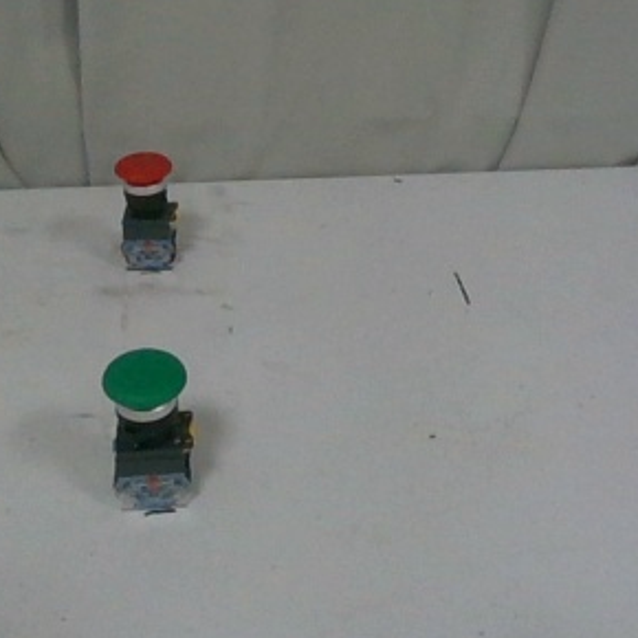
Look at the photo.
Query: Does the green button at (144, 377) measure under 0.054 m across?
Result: yes
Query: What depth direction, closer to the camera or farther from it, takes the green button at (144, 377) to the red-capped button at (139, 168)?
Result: farther
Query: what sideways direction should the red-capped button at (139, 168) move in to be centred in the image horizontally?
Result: right
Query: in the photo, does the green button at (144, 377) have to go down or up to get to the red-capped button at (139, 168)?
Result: up
